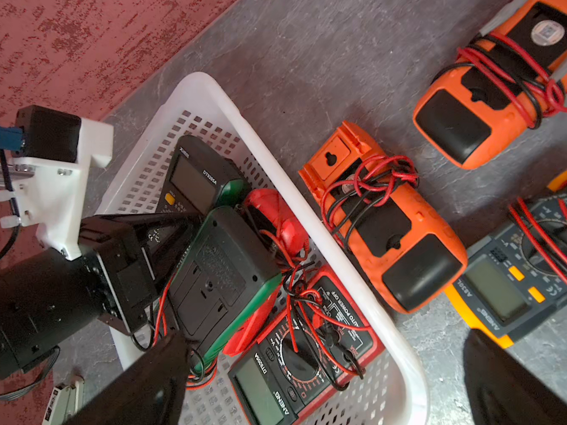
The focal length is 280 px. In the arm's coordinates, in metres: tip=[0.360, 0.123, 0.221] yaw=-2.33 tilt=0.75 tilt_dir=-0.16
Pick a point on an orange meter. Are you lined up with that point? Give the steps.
Orange meter: at (406, 248)
Spot straight below the gripper: (410, 278)
Gap right in the image ~ -0.002 m
Gap up in the image ~ 0.021 m
Image right, in the arm's axes = (cos(yaw), sin(yaw)) = (cos(-2.33), sin(-2.33)) = (-0.688, -0.725)
Image up, in the arm's axes = (-sin(yaw), cos(yaw)) = (0.725, -0.688)
Move = gap right * image right + gap up * image up = -0.002 * (-0.688, -0.725) + 0.021 * (0.725, -0.688) = (0.017, -0.013) m
Target = tip + move = (0.360, 0.123) + (0.017, -0.013) = (0.377, 0.110) m
Distance to move = sqrt(0.017**2 + (-0.013)**2) = 0.021 m
Lined up (within 0.02 m)? 0.021 >= 0.02, so no
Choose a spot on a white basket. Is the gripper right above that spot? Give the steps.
White basket: at (377, 412)
Spot straight below the gripper: (410, 278)
Gap right in the image ~ -0.021 m
Gap up in the image ~ -0.086 m
Image right, in the arm's axes = (cos(yaw), sin(yaw)) = (cos(-2.33), sin(-2.33)) = (-0.688, -0.725)
Image up, in the arm's axes = (-sin(yaw), cos(yaw)) = (0.725, -0.688)
Move = gap right * image right + gap up * image up = -0.021 * (-0.688, -0.725) + (-0.086) * (0.725, -0.688) = (-0.048, 0.074) m
Target = tip + move = (0.360, 0.123) + (-0.048, 0.074) = (0.312, 0.197) m
Distance to move = sqrt((-0.048)**2 + 0.074**2) = 0.088 m
Lined up (within 0.02 m)? 0.088 >= 0.02, so no
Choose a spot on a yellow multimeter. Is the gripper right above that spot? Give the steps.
Yellow multimeter: at (532, 269)
Spot straight below the gripper: (410, 278)
Gap right in the image ~ 0.084 m
Gap up in the image ~ 0.009 m
Image right, in the arm's axes = (cos(yaw), sin(yaw)) = (cos(-2.33), sin(-2.33)) = (-0.688, -0.725)
Image up, in the arm's axes = (-sin(yaw), cos(yaw)) = (0.725, -0.688)
Move = gap right * image right + gap up * image up = 0.084 * (-0.688, -0.725) + 0.009 * (0.725, -0.688) = (-0.051, -0.067) m
Target = tip + move = (0.360, 0.123) + (-0.051, -0.067) = (0.309, 0.056) m
Distance to move = sqrt((-0.051)**2 + (-0.067)**2) = 0.084 m
Lined up (within 0.02 m)? 0.084 >= 0.02, so no
